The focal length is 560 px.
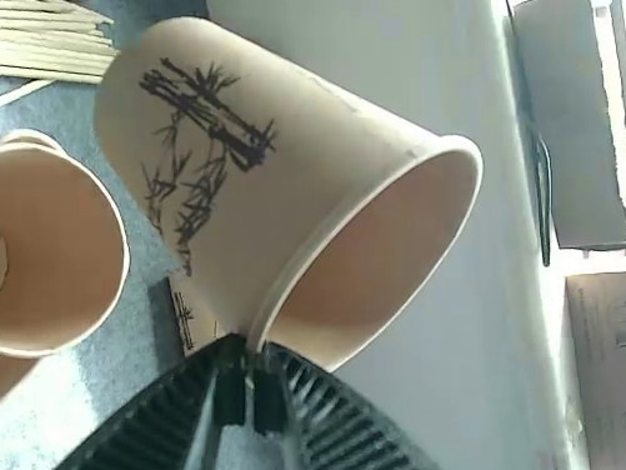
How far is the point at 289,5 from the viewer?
0.510 m

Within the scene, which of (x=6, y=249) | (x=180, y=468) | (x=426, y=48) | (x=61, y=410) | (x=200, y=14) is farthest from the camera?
(x=200, y=14)

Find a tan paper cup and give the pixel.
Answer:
(270, 214)

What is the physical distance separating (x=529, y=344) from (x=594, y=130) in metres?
0.192

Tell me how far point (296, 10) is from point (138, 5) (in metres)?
0.137

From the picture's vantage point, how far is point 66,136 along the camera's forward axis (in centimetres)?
40.4

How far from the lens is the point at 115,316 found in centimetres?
42.3

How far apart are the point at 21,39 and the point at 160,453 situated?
379 millimetres

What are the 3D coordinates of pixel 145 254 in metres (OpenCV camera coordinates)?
(-0.136, 0.016, 0.453)

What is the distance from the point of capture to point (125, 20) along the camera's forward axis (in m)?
0.460

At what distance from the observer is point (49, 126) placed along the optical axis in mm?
393

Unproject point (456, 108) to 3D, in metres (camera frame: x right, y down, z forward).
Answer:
(0.116, -0.102, 0.460)

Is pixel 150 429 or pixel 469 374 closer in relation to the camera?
pixel 150 429

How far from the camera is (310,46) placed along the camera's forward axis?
1.671 feet

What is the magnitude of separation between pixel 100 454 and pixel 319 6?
47.2 centimetres

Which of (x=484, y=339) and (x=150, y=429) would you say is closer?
(x=150, y=429)

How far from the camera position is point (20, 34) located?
14.99 inches

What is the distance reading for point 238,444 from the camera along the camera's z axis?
0.519m
